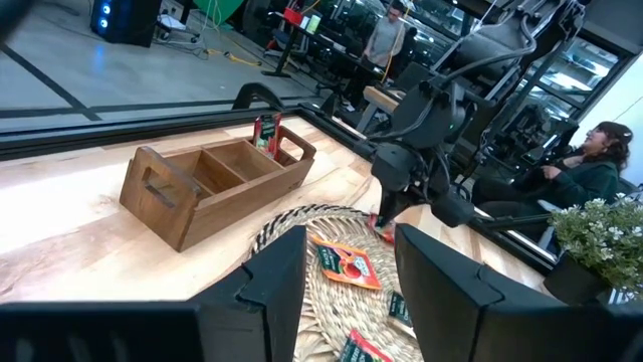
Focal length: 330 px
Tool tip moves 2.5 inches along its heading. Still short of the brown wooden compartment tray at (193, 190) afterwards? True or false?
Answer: True
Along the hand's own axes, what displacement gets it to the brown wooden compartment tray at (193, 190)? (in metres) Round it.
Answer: Move the gripper 0.11 metres left, 0.04 metres down and 0.14 metres forward.
